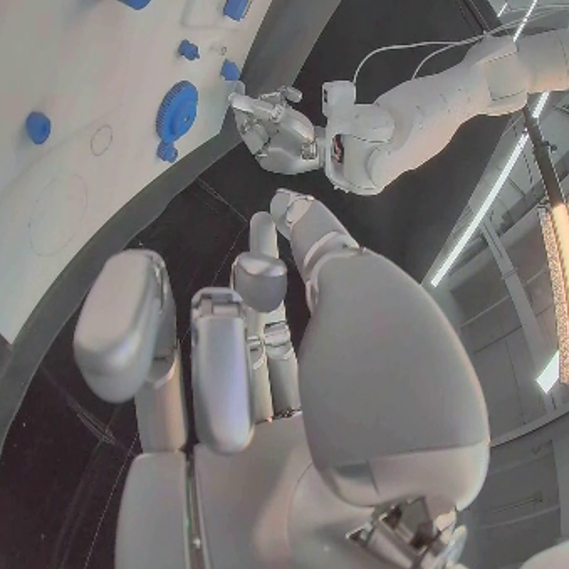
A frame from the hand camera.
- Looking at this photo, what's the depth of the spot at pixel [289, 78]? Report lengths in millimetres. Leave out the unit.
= 577
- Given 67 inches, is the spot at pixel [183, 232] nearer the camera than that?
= yes
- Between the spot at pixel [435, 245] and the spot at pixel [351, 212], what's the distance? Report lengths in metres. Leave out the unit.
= 0.555
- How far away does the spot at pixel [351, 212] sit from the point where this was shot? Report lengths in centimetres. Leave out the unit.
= 108.2
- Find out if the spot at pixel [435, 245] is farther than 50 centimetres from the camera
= yes
